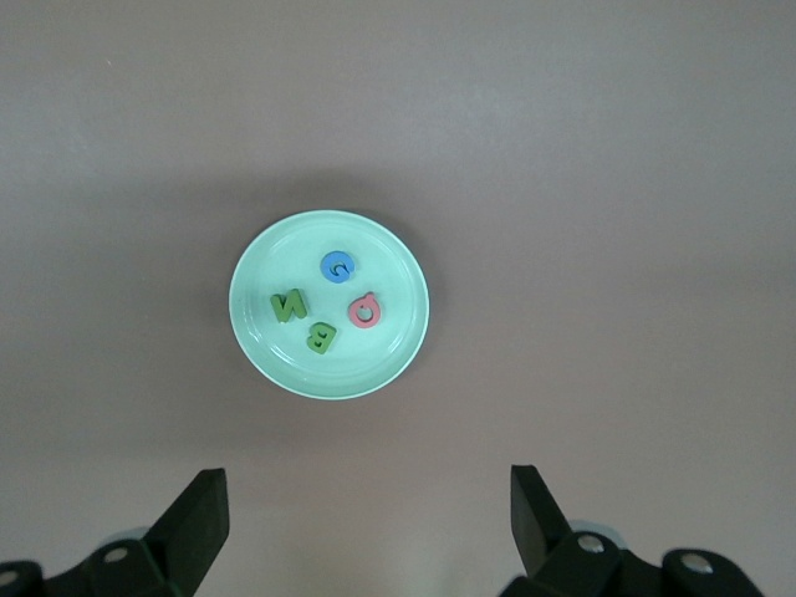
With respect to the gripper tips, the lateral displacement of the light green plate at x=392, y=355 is 0.5cm to the right.
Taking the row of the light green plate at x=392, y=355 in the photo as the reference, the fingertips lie below it.
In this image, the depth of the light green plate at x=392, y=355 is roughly 50.9cm.
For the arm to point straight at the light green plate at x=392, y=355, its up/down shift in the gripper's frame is 3.8cm down.
